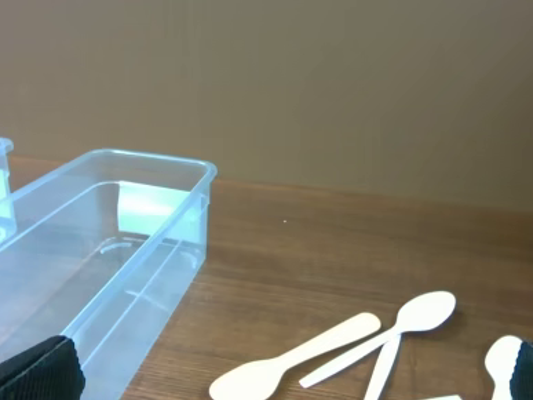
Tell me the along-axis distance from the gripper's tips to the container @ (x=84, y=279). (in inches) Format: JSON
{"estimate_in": 10.7}

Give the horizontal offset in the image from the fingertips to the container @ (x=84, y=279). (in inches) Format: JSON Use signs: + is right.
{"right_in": -7.8}

